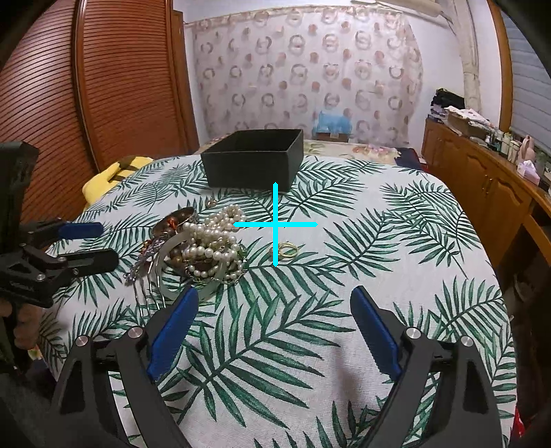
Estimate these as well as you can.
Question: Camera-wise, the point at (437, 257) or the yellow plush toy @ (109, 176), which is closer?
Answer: the point at (437, 257)

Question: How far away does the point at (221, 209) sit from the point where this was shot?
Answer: about 26.1 centimetres

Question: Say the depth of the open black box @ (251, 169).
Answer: about 27.3 centimetres

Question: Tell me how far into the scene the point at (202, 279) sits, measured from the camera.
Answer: about 17.7 centimetres

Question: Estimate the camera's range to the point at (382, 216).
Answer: about 22.7 centimetres

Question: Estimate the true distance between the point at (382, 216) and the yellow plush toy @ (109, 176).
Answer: about 83.4 centimetres

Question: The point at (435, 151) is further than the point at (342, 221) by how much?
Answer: about 118.8 centimetres

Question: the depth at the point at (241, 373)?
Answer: about 11.5 centimetres

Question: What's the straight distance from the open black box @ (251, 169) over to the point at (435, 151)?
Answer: about 199.8 centimetres

